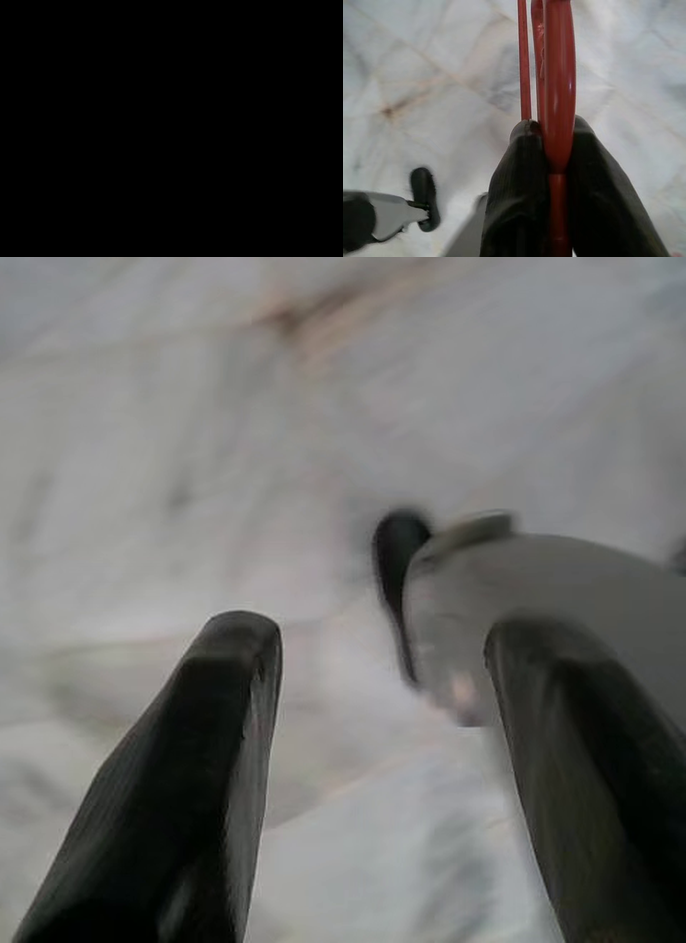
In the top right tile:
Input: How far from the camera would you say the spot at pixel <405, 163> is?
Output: 690 mm
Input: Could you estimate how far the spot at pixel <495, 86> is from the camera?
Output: 672 mm
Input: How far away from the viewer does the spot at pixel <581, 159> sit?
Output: 62 mm
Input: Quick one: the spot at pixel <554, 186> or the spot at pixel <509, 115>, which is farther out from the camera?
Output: the spot at pixel <509, 115>
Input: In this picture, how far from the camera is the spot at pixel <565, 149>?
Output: 64 mm
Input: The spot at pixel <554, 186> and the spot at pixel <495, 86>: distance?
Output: 629 mm
